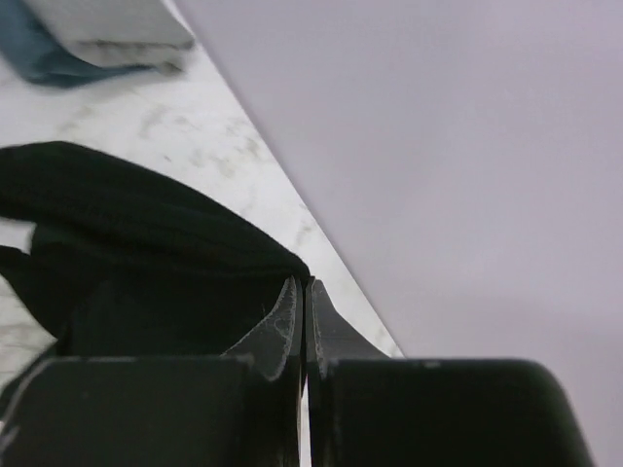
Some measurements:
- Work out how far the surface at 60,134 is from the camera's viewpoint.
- The surface at 60,134 has a depth from the camera of 46.0 cm.
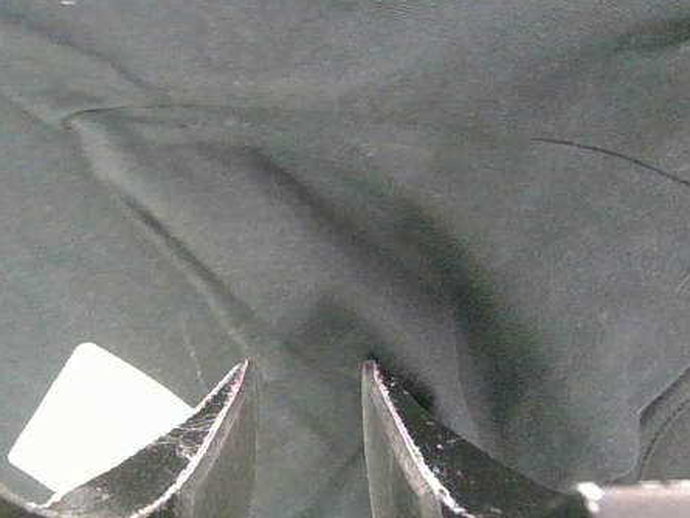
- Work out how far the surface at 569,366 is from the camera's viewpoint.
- The surface at 569,366 has a depth from the camera of 16.3 cm.
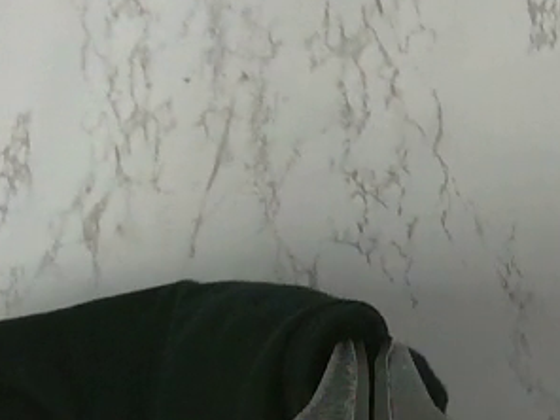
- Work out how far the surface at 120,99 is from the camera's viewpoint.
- The surface at 120,99 has a depth from the camera of 43.8 cm.
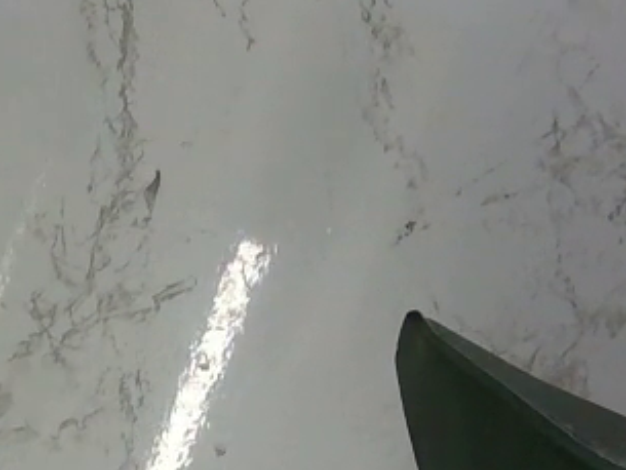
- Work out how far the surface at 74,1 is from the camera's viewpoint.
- The surface at 74,1 has a depth from the camera of 30.6 cm.
